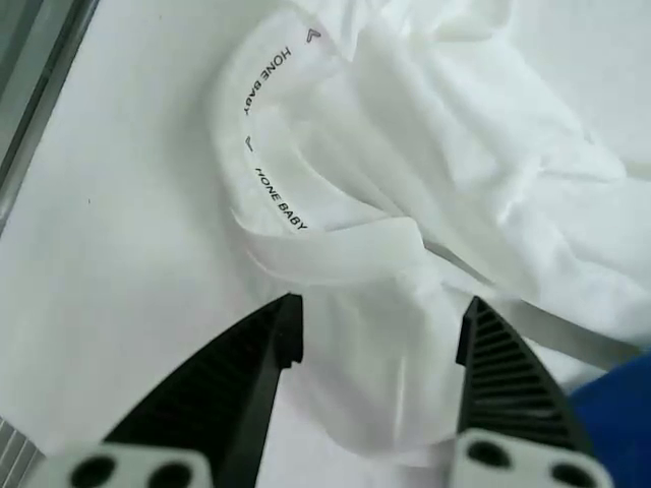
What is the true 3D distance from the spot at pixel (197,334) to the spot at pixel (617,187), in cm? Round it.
19 centimetres
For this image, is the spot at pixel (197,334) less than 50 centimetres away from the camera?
Yes
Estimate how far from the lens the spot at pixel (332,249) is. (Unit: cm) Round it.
16 centimetres
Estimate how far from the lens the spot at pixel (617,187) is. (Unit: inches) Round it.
7 inches
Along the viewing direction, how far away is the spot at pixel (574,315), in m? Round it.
0.15 metres
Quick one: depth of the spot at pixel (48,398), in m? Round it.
0.26 metres
